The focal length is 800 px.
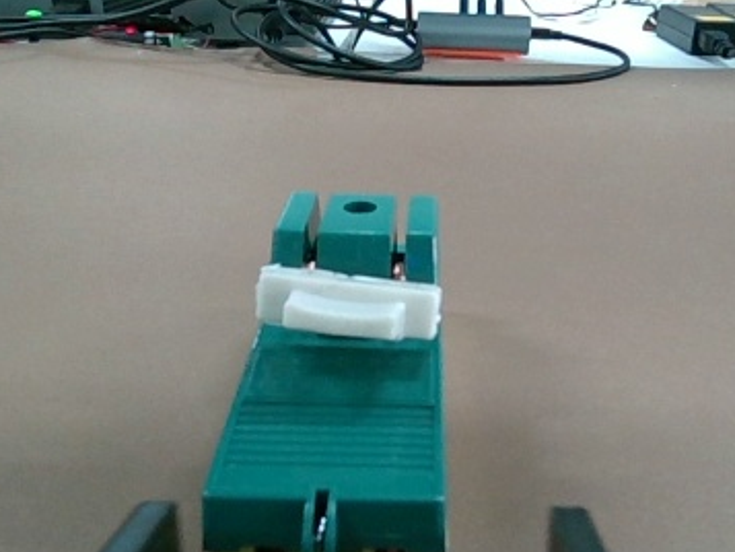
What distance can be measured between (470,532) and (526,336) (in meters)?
0.09

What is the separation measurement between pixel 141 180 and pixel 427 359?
0.23 m

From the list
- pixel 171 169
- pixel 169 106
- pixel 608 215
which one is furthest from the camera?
pixel 169 106

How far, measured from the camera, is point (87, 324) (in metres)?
0.25

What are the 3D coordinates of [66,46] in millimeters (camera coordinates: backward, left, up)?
(-648, 237, 182)

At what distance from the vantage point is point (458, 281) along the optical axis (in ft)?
0.91

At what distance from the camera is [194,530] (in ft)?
0.57

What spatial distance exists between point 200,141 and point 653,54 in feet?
1.42

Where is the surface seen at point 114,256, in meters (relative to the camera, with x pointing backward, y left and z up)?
(-0.296, 0.091, 0.007)

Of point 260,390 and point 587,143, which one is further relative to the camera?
point 587,143

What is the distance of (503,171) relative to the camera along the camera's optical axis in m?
0.38

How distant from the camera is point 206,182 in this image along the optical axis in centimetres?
36.6

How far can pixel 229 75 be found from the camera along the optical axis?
0.56 metres

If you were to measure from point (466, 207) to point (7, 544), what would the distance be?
223 mm

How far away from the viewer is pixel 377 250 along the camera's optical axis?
7.73 inches

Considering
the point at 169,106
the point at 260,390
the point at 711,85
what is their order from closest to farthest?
the point at 260,390 < the point at 169,106 < the point at 711,85

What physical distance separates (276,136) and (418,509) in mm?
316

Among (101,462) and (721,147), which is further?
(721,147)

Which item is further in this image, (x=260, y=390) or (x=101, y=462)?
(x=101, y=462)

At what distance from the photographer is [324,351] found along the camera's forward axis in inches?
7.06

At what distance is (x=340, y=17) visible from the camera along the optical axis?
646 millimetres

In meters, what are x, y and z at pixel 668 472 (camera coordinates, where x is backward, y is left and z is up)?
(-0.185, -0.072, -0.047)
